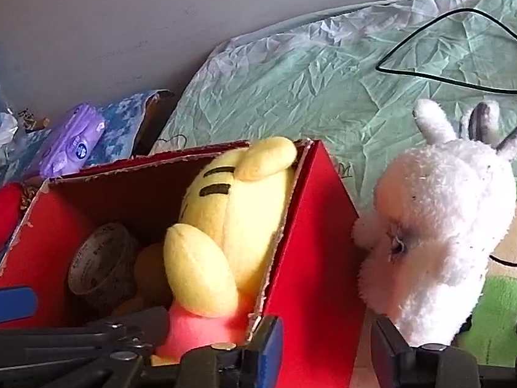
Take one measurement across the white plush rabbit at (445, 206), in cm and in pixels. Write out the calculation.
True size ≈ 7.2 cm
Endpoints: (382, 175), (503, 235)
Apparent size = √((503 − 382)² + (235 − 175)²) = 135 px
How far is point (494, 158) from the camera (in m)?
0.22
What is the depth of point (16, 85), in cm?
88.3
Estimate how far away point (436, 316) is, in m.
0.20
